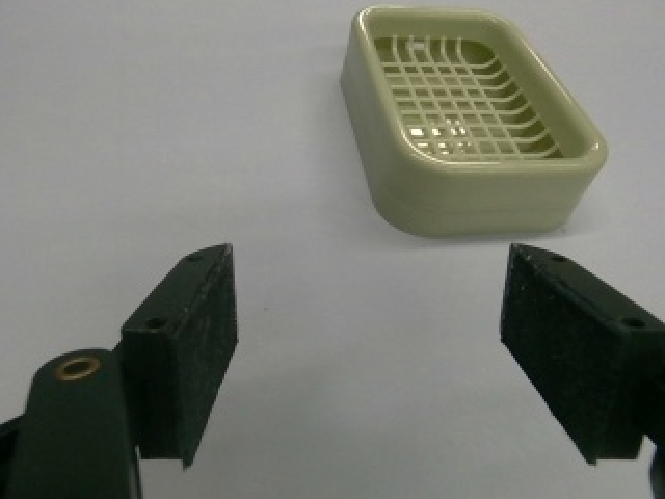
From the viewpoint of this photo, the soap dish at (470, 119) is 21 cm away.
Checking the spot at pixel (501, 19) against the spot at pixel (591, 317), the one with less depth is the spot at pixel (591, 317).
From the viewpoint of this photo, the spot at pixel (244, 254) is 16 cm away.
From where the picture was taken, the spot at pixel (433, 159) is about 16 cm away.
The z-distance from the camera to the spot at pixel (90, 119) is 20 cm.
The Euclidean distance from the soap dish at (470, 119) to the spot at pixel (252, 46) measures 13 cm.
The camera sees the spot at pixel (252, 46) at a depth of 25 cm.
